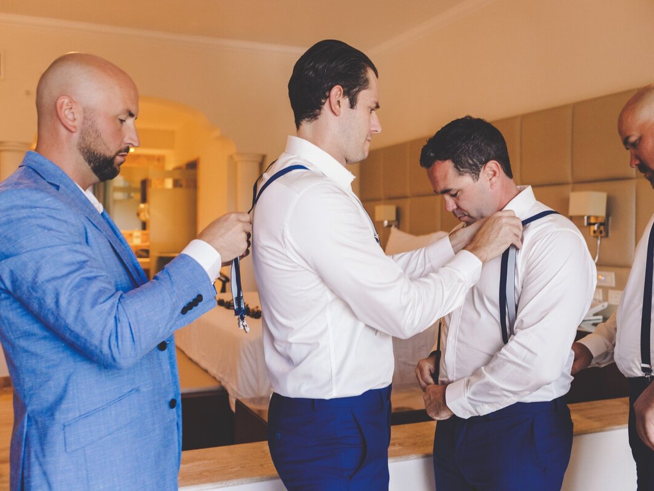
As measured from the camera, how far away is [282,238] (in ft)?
4.15

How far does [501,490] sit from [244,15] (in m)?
5.04

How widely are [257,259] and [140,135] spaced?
10.8 meters

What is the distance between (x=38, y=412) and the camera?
1.07 metres

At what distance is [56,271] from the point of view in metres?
1.00

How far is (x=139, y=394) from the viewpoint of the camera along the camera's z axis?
1180 millimetres

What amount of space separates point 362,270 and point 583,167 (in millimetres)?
3029

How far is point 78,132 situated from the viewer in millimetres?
1214

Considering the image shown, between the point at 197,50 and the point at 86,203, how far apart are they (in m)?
5.61

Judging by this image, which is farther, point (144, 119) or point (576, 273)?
point (144, 119)

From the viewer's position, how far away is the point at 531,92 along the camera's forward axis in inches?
169

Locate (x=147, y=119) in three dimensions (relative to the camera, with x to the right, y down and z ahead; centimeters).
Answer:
(-305, -214, 1038)

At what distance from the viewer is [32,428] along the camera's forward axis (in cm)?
108

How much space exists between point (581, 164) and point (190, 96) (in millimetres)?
4102

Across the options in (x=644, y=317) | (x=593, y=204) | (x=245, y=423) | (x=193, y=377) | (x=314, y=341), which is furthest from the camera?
(x=193, y=377)

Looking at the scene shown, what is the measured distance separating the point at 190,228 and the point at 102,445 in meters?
9.21

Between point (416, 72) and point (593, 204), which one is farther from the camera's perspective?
point (416, 72)

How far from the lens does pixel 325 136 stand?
1388 mm

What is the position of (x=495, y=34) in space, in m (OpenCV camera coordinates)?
(1.28, -1.61, 4.62)

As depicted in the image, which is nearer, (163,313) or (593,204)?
(163,313)

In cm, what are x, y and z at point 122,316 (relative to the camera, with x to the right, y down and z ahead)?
(-34, 12, 101)

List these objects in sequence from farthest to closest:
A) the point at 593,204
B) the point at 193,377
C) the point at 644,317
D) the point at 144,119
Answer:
the point at 144,119
the point at 193,377
the point at 593,204
the point at 644,317

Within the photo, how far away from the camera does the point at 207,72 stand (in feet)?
21.2
